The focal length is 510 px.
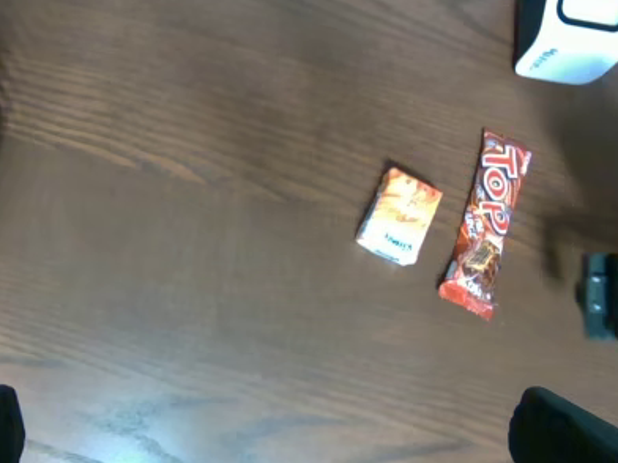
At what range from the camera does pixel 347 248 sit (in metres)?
0.482

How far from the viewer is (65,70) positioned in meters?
0.460

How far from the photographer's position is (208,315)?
0.449 meters

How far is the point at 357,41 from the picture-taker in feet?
1.701

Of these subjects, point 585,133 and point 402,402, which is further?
point 585,133

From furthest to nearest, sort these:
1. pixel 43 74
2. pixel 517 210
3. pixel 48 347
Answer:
1. pixel 517 210
2. pixel 43 74
3. pixel 48 347

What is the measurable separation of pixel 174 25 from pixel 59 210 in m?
0.208

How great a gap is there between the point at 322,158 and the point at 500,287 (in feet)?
0.688

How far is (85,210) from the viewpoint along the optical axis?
0.443m

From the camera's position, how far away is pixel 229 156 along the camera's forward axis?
0.475m

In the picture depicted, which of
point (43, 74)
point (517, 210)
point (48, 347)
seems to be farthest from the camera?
point (517, 210)

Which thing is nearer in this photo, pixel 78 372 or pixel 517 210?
pixel 78 372

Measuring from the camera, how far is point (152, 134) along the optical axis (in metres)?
0.465

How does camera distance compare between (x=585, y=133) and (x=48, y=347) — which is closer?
(x=48, y=347)

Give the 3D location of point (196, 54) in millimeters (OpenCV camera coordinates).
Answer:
(-109, -171, 486)

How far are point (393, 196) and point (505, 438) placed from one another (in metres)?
0.244

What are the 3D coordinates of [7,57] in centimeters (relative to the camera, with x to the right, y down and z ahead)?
(-28.1, -16.3, 45.2)

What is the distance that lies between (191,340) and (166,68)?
0.256 metres

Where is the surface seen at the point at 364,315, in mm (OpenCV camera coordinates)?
(50, 77, 475)

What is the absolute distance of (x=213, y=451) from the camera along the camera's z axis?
43.2 cm

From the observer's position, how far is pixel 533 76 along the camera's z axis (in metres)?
0.545

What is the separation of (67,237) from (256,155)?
0.612 feet

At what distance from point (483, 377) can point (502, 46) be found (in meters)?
0.335
